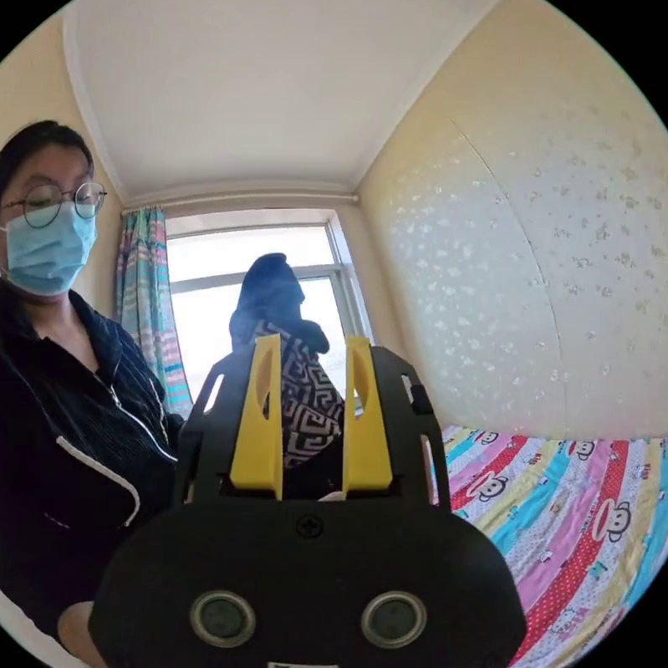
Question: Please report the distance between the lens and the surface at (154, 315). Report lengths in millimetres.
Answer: about 1272 millimetres

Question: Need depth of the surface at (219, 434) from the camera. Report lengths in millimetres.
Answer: about 66 millimetres

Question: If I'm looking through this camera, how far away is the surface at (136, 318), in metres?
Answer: about 1.182 metres

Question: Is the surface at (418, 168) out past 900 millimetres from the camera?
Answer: yes

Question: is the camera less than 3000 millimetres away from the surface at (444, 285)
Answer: yes

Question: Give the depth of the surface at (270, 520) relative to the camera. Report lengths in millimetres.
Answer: about 42 millimetres

